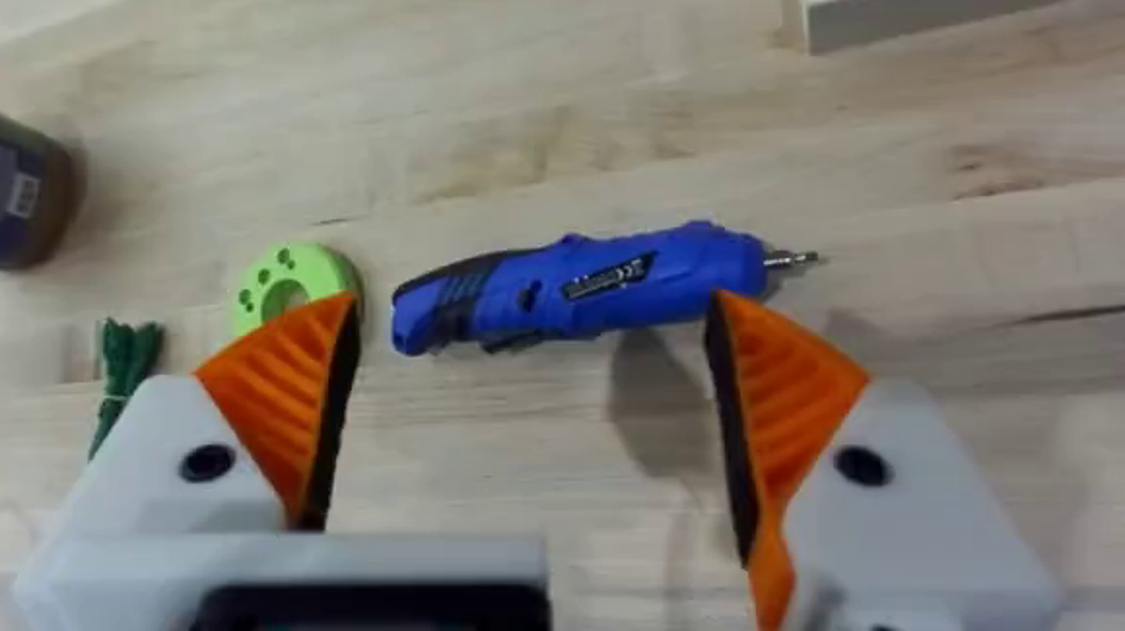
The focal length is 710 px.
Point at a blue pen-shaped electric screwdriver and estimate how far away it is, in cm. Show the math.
Position in the image: (581, 288)
Opposite edges: (395, 312), (814, 253)
Size in pixels = √((814 − 395)² + (312 − 253)²) = 423 px
Real size ≈ 22.2 cm
Depth = focal length × real size ÷ size in pixels = 710 × 22.2 ÷ 423 = 37.3 cm
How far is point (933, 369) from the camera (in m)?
0.324
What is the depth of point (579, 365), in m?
0.388
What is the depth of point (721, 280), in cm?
32.7
